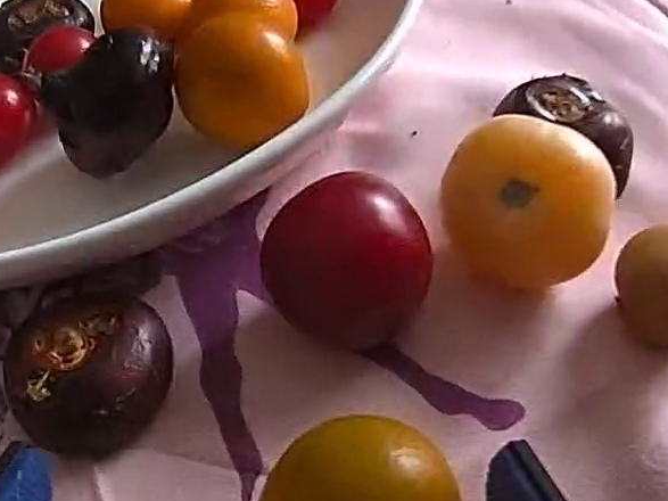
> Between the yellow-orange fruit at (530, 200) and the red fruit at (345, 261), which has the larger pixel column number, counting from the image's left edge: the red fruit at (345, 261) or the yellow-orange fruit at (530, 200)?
the yellow-orange fruit
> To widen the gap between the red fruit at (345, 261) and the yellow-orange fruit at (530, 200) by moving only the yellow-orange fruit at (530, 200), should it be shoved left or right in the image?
right
